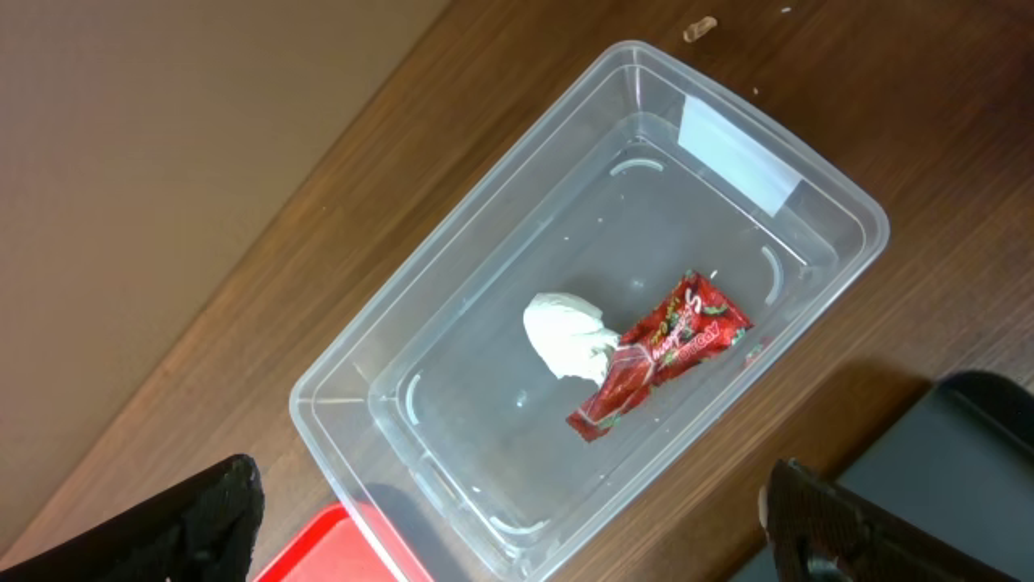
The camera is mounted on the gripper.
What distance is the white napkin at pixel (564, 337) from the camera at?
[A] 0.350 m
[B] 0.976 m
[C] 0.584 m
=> [A] 0.350 m
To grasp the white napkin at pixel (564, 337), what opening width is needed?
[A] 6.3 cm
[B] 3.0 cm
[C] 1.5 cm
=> [A] 6.3 cm
